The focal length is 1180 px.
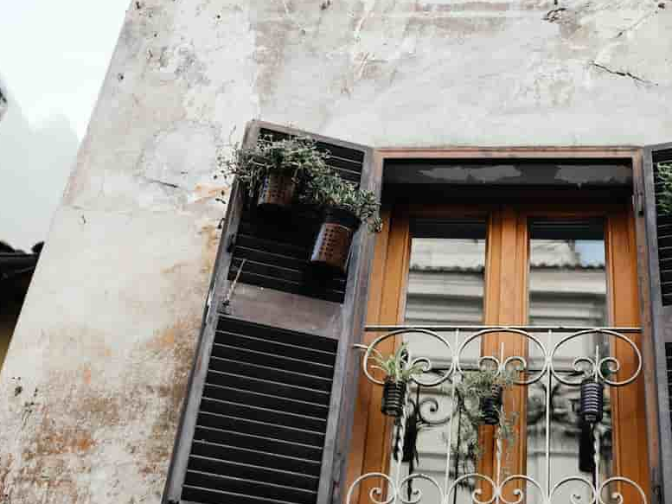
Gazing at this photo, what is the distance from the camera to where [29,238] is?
58.6ft

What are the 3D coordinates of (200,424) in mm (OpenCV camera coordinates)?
(-472, 606, 4346)

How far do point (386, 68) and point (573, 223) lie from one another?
121 cm

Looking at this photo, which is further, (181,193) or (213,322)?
(181,193)

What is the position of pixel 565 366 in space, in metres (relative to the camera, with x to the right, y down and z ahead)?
(0.93, 0.47, 4.78)

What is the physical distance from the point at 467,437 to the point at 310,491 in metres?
0.69

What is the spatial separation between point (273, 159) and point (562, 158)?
132 centimetres

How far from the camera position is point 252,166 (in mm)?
4844

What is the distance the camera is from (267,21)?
598cm

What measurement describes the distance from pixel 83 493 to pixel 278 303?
100 centimetres

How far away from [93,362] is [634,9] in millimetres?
3050

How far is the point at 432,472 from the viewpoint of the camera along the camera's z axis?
463 centimetres

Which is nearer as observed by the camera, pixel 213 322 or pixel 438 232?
pixel 213 322

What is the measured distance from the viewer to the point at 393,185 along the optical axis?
5.42 metres

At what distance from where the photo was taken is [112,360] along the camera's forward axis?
496 centimetres

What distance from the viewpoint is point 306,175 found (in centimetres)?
486

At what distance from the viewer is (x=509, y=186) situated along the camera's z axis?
5.34m

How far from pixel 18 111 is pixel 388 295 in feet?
44.1

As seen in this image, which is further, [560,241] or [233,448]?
[560,241]

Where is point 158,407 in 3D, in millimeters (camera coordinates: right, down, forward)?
(-680, 602, 4796)

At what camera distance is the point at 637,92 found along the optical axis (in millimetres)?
5404
